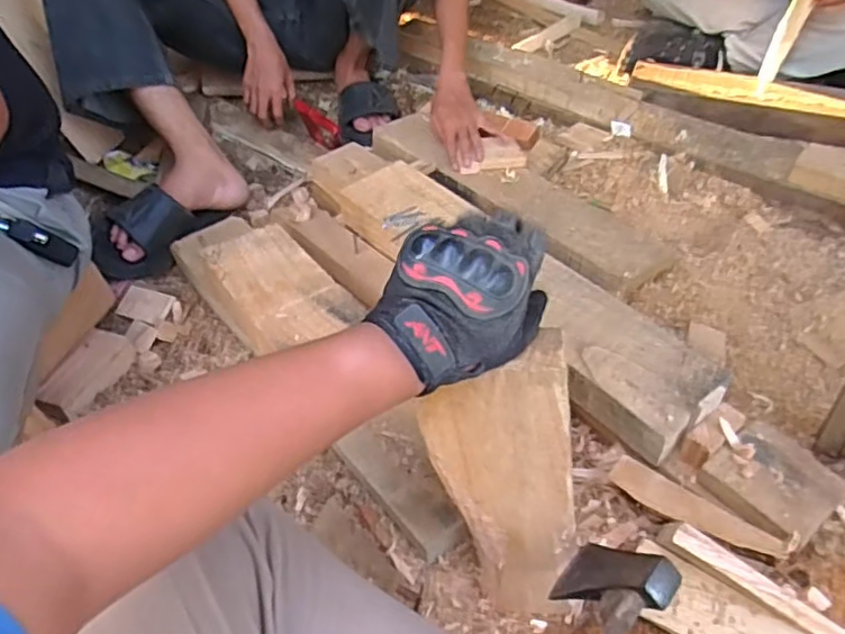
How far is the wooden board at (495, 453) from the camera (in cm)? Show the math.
Edges: (541, 328), (554, 612)
Physical size ≈ 24.1 cm
Size in pixels = √((554 - 541)² + (612 - 328)²) = 284 px
Focal length ≈ 660 px
Distance = focal length · physical size / size in pixels = 660 · 24.1 / 284 = 56.0 cm
